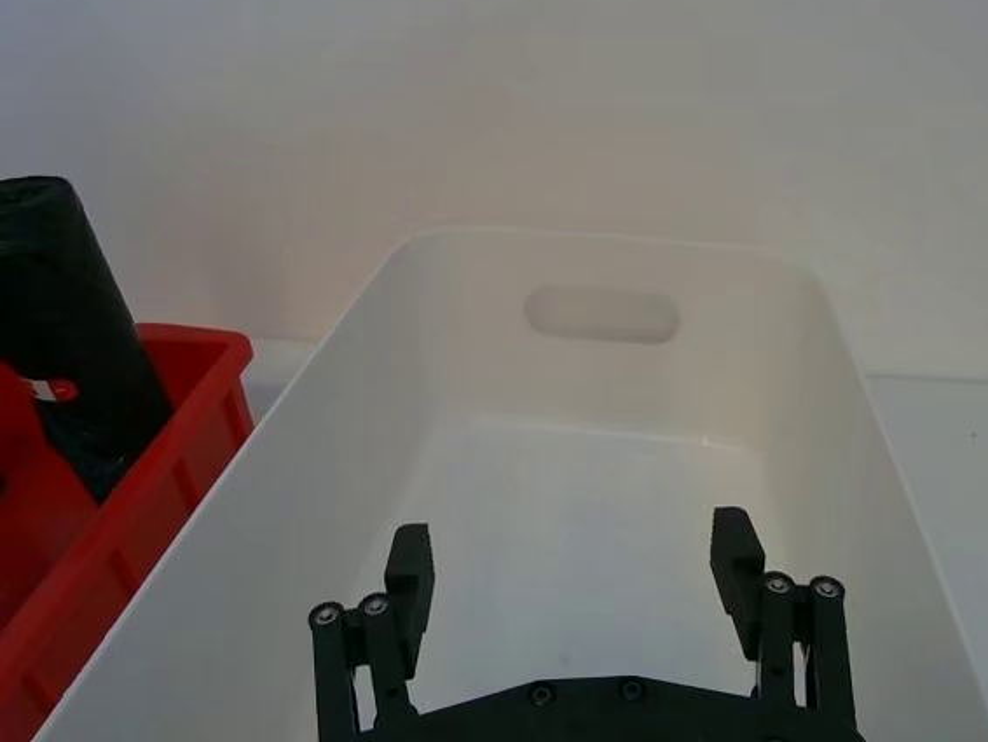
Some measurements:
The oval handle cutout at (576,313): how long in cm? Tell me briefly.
It measures roughly 7.6 centimeters.

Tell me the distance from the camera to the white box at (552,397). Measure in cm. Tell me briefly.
Maybe 36.9 centimeters.

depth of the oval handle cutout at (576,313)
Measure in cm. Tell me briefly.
Close to 34.4 centimeters.

